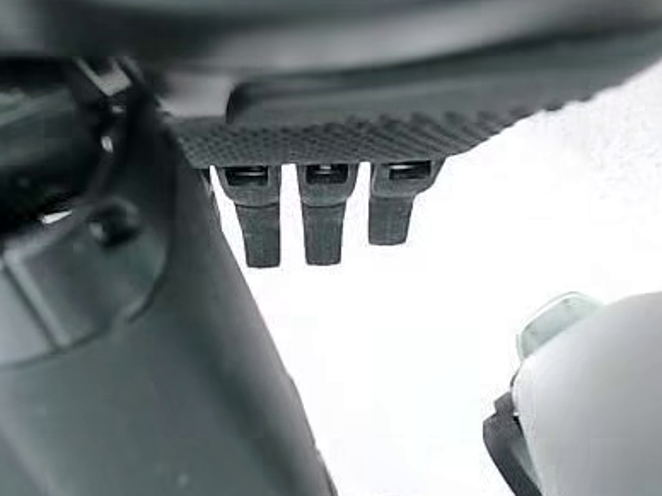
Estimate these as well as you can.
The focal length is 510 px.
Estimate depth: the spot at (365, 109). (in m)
Somewhere near 0.067 meters.

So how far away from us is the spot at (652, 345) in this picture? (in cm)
I'd say 20.2 centimeters.

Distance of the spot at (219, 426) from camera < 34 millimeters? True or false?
False.

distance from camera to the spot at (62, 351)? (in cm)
About 4.8 centimeters from the camera.

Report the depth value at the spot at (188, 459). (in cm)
Approximately 5.6 centimeters.

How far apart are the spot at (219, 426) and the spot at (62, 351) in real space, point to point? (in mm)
Best guess: 20 millimeters.

